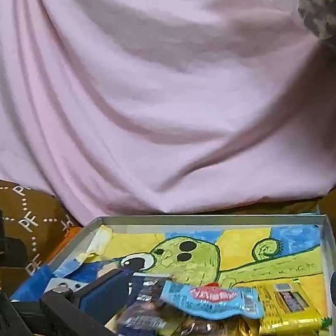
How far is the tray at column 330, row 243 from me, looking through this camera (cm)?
31.7 cm

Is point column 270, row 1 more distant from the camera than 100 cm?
No

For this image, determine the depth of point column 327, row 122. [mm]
496 mm

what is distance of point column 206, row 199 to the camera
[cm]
48.9 cm

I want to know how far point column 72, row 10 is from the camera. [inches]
21.8 in

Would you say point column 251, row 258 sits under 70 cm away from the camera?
Yes

